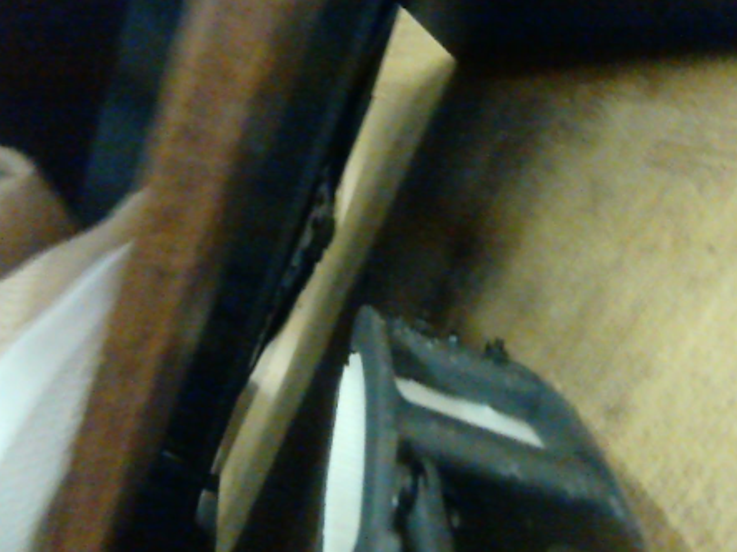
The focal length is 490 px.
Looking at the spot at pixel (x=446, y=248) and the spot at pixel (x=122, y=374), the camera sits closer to the spot at pixel (x=122, y=374).
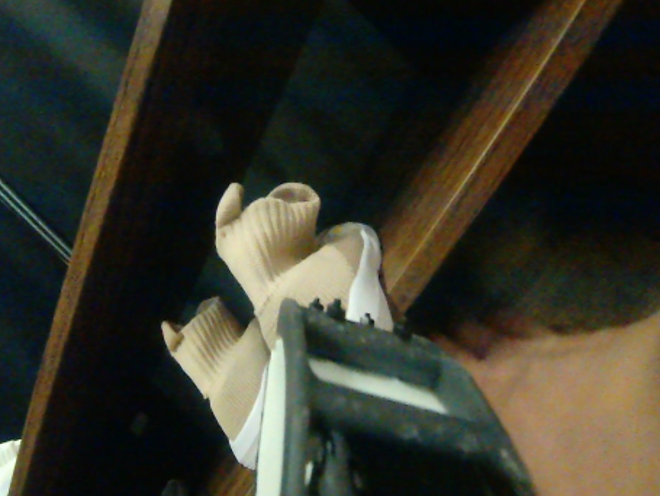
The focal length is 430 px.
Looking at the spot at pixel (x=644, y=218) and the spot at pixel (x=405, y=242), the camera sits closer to the spot at pixel (x=405, y=242).
